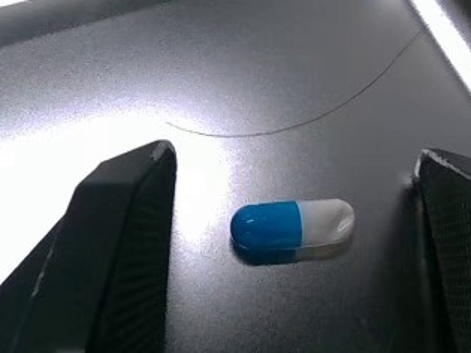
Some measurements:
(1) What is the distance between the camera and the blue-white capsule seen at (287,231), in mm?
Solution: The camera is separated from the blue-white capsule seen at (287,231) by 96 mm.
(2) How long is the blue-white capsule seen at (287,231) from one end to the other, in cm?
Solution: Judging from the image, the blue-white capsule seen at (287,231) is about 2.0 cm long.
